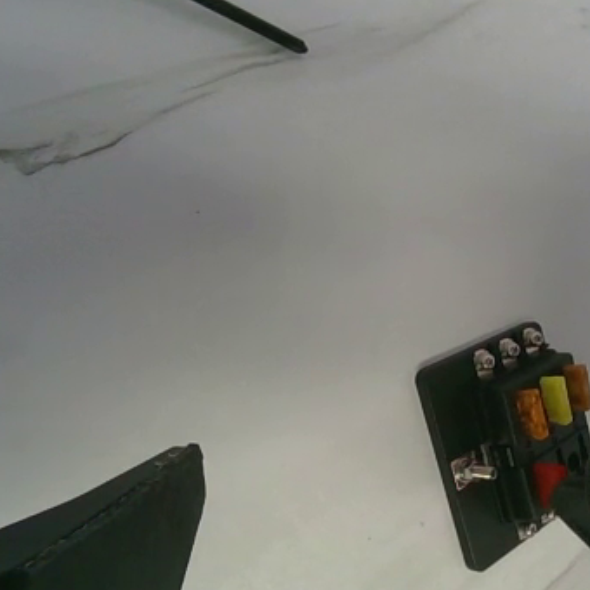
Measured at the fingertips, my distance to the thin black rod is 14.8 centimetres.
